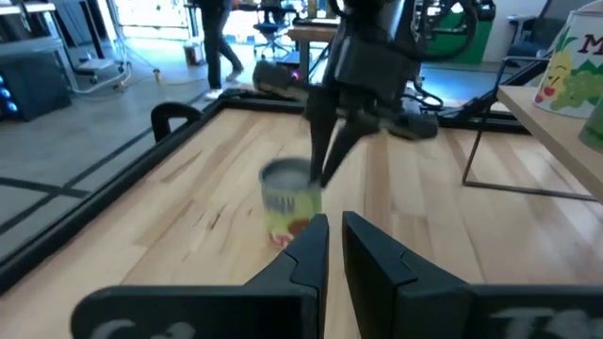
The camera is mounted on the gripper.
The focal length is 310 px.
How far is the green-labelled can at column 587, row 133 from the tool's pointing line, up or down, in the wrist camera image? Give it in inches. Digits only. Use signs: + is down.
-0.1
How far in front of the end effector tip, along its axis, is the green-labelled can at column 587, row 133? Give it in inches. Digits only.
5.5
How far across, left or right, is the green-labelled can at column 587, row 133 from the jaws? Give it in inches. Digits only. Use signs: + is right.
8.4
